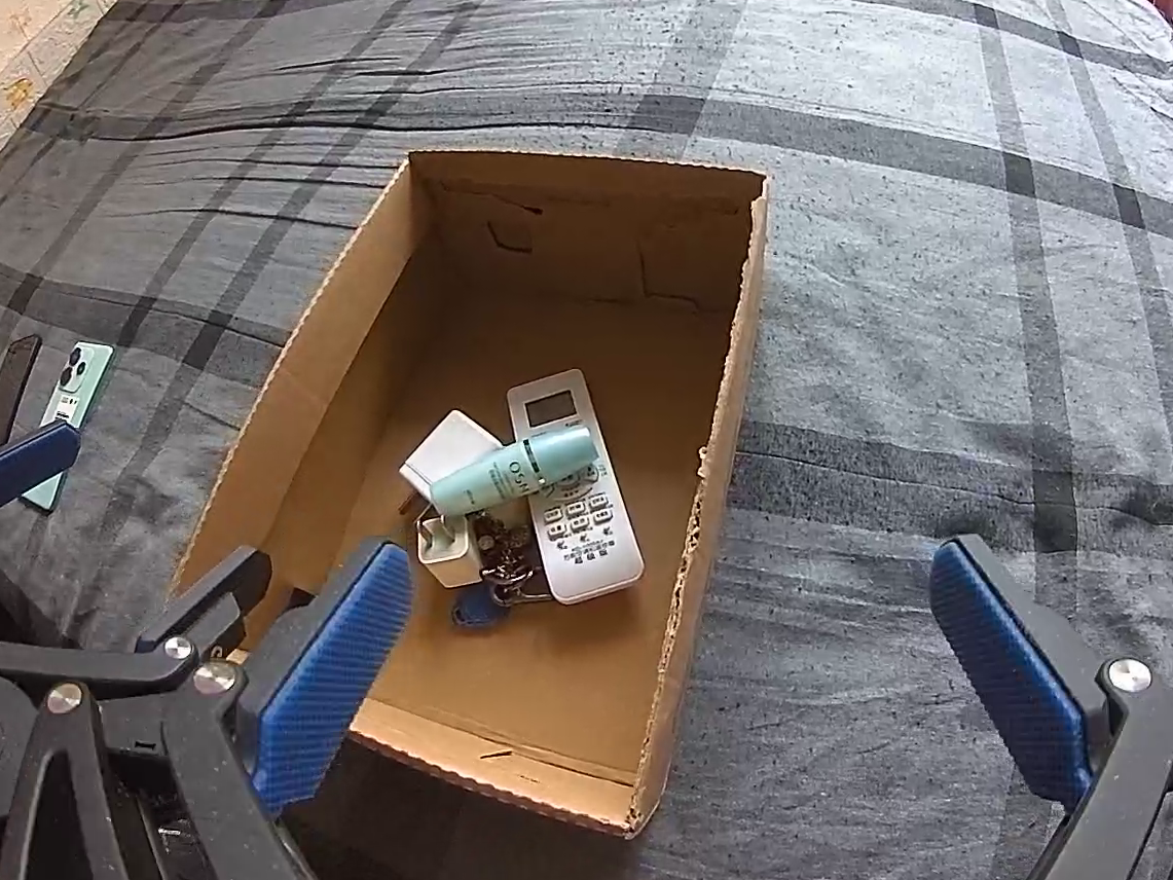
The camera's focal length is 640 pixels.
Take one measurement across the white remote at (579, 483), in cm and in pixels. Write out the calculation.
True span: about 4.6 cm
Edges: (528, 500), (613, 473)
Span in the image = sqrt((613 - 528)^2 + (500 - 473)^2) = 89 px
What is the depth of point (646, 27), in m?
0.604
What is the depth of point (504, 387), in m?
0.379
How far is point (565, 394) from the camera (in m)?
0.359
